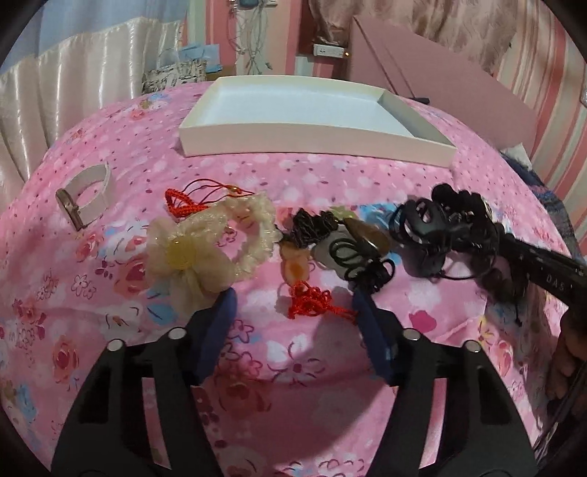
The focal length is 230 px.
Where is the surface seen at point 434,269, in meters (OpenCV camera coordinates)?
(0.098, 0.025, 0.134)

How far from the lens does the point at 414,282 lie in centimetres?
13.2

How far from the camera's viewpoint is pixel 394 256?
14.6cm

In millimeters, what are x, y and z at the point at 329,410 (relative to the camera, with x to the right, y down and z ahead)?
(17, 83, 82)

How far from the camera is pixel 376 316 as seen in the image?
8.8cm

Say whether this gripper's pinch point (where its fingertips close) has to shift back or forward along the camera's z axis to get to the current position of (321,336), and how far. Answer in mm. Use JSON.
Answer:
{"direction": "back", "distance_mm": 24}

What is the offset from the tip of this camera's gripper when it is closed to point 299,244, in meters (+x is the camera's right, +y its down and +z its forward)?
(0.004, -0.028, 0.007)

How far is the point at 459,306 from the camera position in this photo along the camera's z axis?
12.0cm

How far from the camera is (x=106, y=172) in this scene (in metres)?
0.160

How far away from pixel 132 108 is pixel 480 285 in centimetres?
52.4

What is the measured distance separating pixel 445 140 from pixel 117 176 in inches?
15.93

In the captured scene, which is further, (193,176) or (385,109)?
(385,109)

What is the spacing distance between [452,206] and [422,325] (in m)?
0.105

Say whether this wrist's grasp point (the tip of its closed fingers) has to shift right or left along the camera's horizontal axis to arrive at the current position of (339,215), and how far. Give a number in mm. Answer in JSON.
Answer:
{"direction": "right", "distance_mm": 35}

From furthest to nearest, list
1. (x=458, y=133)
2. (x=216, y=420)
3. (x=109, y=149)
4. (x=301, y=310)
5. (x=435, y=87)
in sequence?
1. (x=435, y=87)
2. (x=458, y=133)
3. (x=109, y=149)
4. (x=301, y=310)
5. (x=216, y=420)

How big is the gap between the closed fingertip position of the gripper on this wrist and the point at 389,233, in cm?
8.4

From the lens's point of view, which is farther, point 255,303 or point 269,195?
point 269,195

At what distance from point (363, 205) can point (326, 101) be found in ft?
0.883

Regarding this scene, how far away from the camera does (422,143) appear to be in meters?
0.217

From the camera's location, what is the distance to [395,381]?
60 millimetres

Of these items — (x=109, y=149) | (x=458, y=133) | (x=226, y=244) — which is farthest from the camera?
(x=458, y=133)

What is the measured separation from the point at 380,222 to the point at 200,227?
128mm

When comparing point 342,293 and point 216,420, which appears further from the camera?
point 342,293

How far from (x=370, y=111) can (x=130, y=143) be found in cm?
38.0

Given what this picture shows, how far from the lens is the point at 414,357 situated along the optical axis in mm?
60

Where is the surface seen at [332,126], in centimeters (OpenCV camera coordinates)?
(3.7, -10.3, 19.9)

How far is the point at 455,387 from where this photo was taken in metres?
0.050
